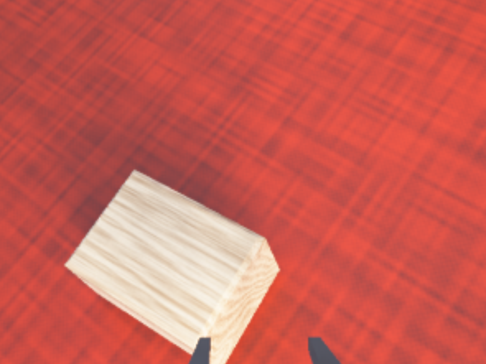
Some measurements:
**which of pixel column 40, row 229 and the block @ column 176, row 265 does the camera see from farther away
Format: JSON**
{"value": "pixel column 40, row 229"}

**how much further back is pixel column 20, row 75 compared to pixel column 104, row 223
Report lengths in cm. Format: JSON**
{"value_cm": 7.5}

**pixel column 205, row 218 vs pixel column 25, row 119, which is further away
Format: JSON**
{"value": "pixel column 25, row 119"}

